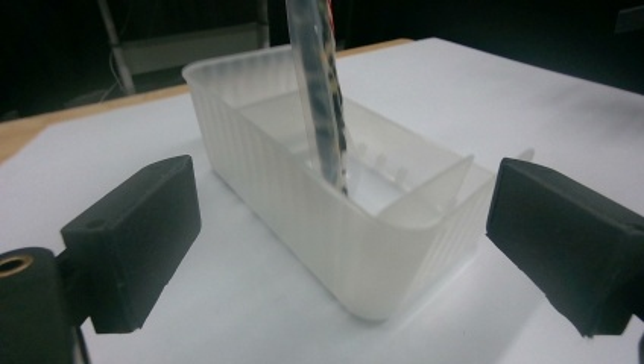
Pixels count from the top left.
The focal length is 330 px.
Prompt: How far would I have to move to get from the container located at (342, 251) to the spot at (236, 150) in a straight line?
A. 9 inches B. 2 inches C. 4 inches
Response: C.

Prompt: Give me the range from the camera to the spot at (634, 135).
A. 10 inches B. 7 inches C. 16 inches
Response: C.

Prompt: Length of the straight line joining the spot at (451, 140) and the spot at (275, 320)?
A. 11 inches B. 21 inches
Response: A.

